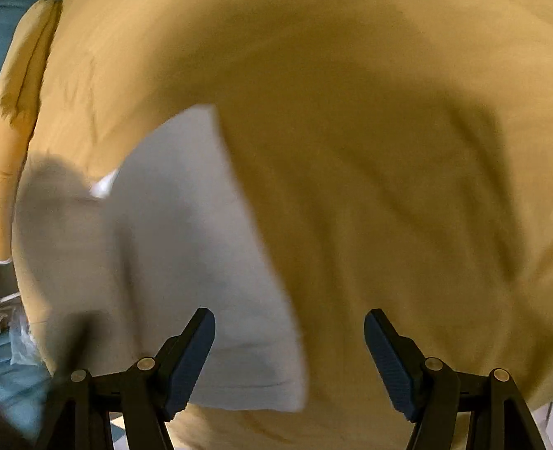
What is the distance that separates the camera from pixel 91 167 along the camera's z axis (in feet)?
0.902

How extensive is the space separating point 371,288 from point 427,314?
0.149 feet

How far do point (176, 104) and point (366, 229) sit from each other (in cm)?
20.7

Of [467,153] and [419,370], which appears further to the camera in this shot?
[467,153]

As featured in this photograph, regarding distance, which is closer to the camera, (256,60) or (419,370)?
(419,370)

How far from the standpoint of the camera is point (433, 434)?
4.1 cm

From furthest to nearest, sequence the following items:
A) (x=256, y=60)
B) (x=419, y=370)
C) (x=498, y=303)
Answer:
(x=256, y=60) → (x=498, y=303) → (x=419, y=370)

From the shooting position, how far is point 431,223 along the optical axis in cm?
14.6

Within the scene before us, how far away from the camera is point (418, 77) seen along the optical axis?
0.470ft

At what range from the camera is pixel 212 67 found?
0.670 ft

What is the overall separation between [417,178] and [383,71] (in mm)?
83

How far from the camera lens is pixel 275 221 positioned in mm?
179

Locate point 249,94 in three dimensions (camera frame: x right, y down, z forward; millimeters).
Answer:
(-23, -106, 191)

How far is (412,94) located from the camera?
0.479 feet

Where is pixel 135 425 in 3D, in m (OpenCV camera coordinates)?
(-0.039, 0.051, 0.045)

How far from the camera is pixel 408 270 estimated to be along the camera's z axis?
15.1 centimetres

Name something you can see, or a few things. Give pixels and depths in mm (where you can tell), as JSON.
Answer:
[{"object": "pants", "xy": [175, 254]}, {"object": "yellow sheet", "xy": [394, 171], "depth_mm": 154}]

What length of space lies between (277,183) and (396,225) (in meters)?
0.086
